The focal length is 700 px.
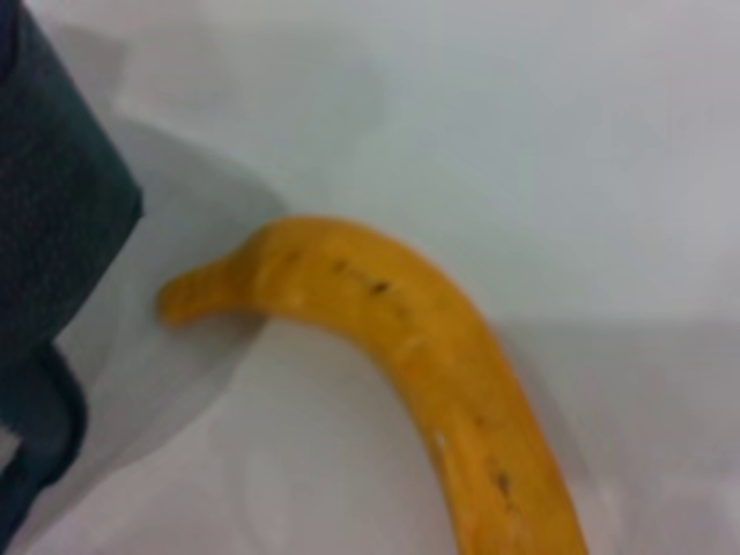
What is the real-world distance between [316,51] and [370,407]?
148 millimetres

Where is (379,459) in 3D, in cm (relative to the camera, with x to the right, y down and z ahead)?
(0.1, 5.5, 21.3)

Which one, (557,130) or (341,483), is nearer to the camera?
(341,483)

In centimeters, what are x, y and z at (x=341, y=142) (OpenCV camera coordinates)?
(-1.4, -5.2, 26.4)

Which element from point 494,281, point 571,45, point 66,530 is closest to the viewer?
point 66,530

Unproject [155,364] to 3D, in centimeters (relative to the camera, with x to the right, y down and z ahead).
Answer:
(-7.1, 2.7, 22.4)

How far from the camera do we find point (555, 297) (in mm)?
238

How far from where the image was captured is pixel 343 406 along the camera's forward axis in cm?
22.0

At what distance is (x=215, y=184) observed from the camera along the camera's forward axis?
0.833 ft

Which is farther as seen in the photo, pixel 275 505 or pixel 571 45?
pixel 571 45

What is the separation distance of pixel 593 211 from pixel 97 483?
0.19 m

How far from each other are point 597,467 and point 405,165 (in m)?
0.12

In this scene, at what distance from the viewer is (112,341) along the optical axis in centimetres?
22.7

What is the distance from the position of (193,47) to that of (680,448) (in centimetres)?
23.0

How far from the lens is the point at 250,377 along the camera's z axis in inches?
8.78

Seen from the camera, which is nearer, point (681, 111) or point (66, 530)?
point (66, 530)

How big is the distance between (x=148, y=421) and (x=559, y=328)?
135 mm

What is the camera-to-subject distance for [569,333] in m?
0.23

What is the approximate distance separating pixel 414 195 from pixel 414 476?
100mm

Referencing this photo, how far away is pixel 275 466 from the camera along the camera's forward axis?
8.32 inches

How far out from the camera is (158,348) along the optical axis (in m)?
0.23

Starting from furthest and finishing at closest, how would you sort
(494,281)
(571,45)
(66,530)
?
(571,45) > (494,281) > (66,530)

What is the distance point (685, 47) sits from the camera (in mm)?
286
